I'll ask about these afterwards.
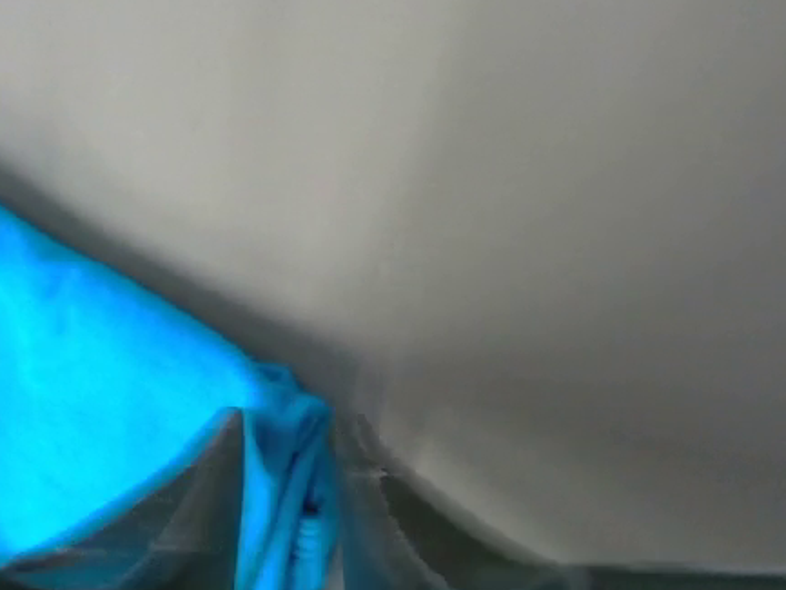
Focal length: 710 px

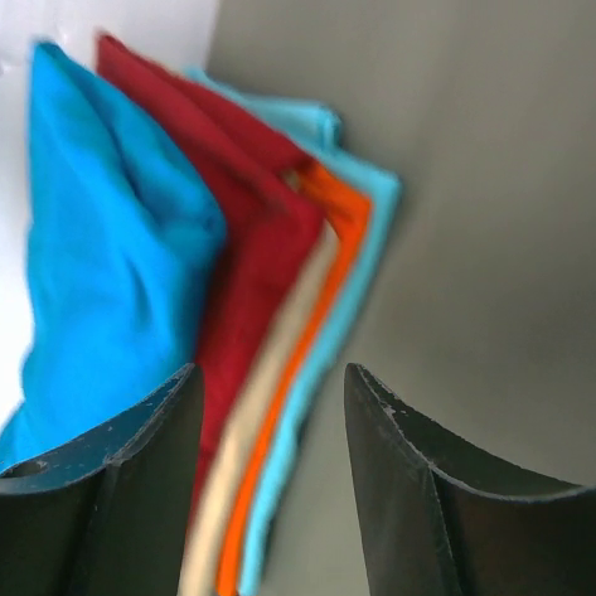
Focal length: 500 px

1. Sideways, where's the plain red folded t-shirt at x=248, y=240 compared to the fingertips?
left 0.8 centimeters
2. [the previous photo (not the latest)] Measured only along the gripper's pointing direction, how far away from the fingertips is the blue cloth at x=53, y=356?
about 4.3 centimeters
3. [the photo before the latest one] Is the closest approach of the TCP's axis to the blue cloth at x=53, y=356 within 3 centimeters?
nope
